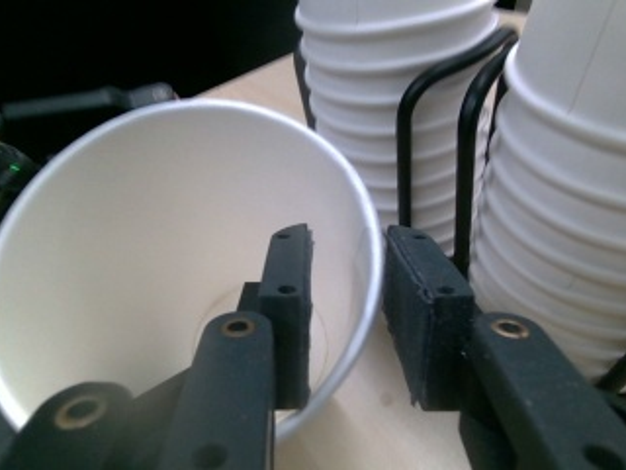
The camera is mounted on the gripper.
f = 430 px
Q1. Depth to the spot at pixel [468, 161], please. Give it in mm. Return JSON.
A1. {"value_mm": 155}

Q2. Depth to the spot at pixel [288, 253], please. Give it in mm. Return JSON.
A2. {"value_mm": 86}

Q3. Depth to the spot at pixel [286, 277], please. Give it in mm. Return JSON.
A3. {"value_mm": 78}

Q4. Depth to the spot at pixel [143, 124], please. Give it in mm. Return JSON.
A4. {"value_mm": 119}

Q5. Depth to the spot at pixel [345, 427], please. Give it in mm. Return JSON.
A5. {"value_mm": 193}

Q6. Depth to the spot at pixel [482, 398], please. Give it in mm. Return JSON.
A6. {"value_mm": 69}

